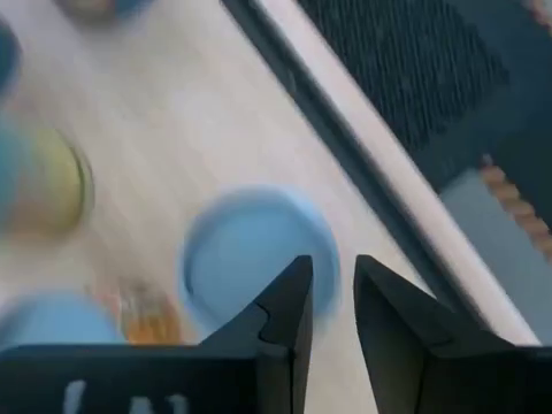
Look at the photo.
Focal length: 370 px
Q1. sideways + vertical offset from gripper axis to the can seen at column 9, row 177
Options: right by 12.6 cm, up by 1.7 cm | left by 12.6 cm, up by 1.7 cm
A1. left by 12.6 cm, up by 1.7 cm

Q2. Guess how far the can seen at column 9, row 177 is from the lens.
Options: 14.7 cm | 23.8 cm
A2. 14.7 cm

